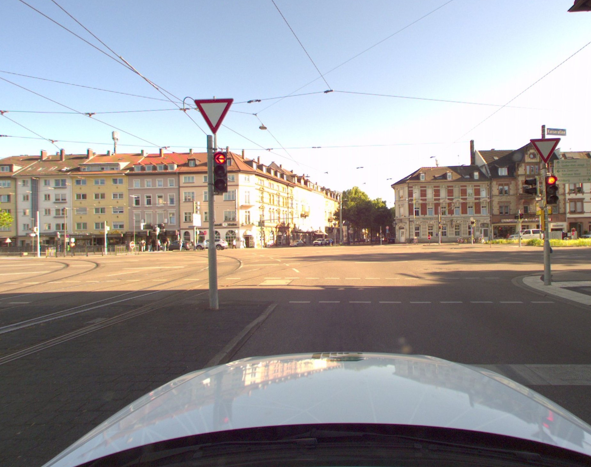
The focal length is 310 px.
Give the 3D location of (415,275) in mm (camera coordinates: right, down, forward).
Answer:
(4446, 1524, 10887)

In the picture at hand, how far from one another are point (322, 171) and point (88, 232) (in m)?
60.3

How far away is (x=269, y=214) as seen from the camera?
6706 cm

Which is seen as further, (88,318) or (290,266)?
(290,266)

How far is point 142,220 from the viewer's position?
62305 mm

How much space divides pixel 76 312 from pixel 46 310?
930mm

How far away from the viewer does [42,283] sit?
12.2 metres

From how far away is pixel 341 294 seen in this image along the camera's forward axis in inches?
308

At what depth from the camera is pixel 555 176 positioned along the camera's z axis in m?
8.15

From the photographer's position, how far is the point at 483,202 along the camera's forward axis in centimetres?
5334

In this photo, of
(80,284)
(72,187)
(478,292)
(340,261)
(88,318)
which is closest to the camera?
(88,318)

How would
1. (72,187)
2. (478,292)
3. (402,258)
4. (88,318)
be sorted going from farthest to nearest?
(72,187) > (402,258) > (478,292) > (88,318)

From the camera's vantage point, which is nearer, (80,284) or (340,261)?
(80,284)

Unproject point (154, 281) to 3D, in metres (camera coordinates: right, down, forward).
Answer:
(-4.79, 1.64, 11.45)

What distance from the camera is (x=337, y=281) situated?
9869 millimetres

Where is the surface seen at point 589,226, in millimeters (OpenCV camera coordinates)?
(53966, -1326, 50455)

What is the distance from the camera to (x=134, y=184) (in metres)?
63.0

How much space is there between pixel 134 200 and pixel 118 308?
62458mm

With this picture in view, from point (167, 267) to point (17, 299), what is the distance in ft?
27.0

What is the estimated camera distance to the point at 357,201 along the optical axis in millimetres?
67038

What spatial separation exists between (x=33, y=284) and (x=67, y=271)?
4.94 metres

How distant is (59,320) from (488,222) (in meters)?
61.7

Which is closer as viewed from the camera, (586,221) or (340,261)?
(340,261)
